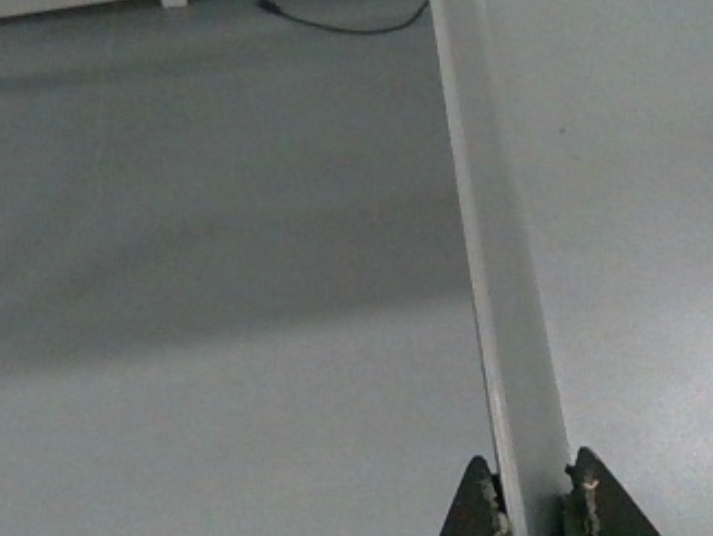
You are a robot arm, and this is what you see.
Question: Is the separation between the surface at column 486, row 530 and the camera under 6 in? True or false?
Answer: True.

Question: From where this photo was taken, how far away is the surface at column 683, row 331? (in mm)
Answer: 114 mm.

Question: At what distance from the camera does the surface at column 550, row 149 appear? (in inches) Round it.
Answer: 5 in.

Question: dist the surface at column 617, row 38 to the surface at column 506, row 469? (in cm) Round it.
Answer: 8 cm.

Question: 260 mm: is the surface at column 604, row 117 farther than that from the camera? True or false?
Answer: False.

